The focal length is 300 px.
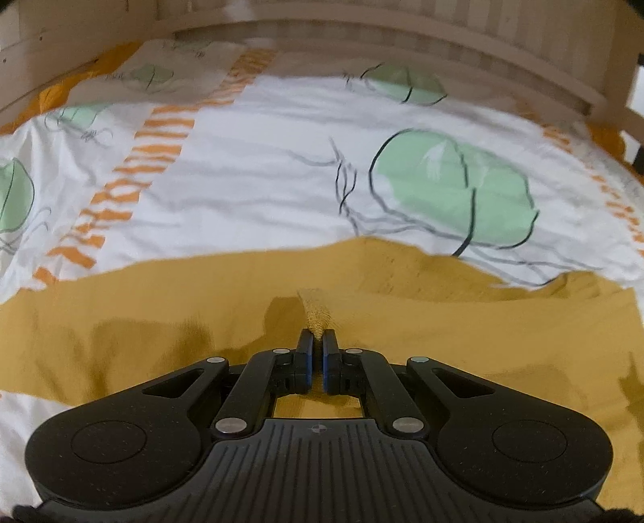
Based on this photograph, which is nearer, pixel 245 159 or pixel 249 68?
pixel 245 159

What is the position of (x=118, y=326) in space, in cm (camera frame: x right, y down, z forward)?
(-14.7, 4.2, 18.2)

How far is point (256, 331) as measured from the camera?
197mm

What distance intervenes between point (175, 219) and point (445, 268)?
10.25 inches

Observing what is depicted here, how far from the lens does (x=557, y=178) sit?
0.397 meters

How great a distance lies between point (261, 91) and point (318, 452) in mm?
683

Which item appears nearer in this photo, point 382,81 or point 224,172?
point 224,172

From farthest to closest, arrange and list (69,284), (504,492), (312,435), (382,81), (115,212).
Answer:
(382,81)
(115,212)
(69,284)
(312,435)
(504,492)

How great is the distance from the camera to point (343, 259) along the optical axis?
0.822ft

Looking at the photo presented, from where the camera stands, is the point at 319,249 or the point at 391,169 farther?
the point at 391,169

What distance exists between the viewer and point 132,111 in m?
0.404

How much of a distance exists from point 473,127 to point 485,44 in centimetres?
64.1

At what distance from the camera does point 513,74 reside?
769 mm

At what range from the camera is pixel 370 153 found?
38.8cm

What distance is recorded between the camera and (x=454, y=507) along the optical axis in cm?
3.5

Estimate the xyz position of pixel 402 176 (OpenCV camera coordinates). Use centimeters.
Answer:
(10.9, -11.8, 36.3)

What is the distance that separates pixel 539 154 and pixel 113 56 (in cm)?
111.6

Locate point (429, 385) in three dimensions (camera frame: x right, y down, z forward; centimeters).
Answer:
(3.2, 3.3, 7.6)

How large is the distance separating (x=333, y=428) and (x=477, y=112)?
0.772 meters

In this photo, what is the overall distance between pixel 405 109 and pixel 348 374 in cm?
58.9

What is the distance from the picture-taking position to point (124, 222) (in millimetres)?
272

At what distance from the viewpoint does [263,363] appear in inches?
3.56

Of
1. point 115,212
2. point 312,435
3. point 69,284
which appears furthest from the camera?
point 115,212
